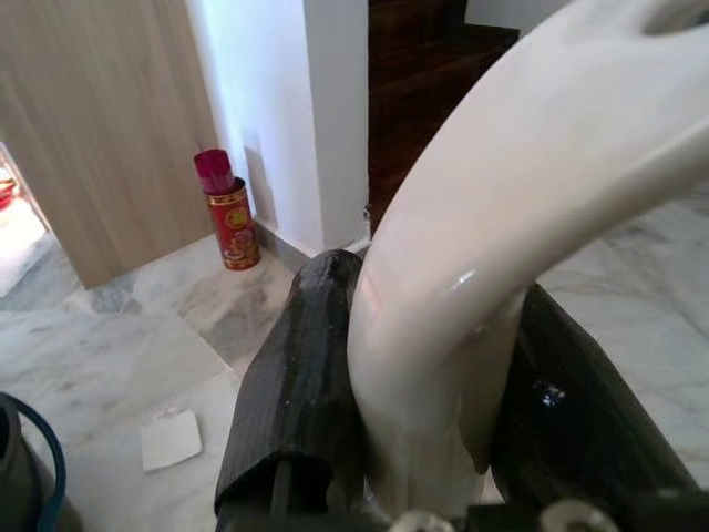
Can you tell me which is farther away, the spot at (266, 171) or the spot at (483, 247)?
spot at (266, 171)
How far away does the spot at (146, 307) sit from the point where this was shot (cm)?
103.9
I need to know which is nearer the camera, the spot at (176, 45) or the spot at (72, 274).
spot at (176, 45)
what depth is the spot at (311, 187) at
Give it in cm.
92.8
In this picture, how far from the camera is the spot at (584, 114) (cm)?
7.1
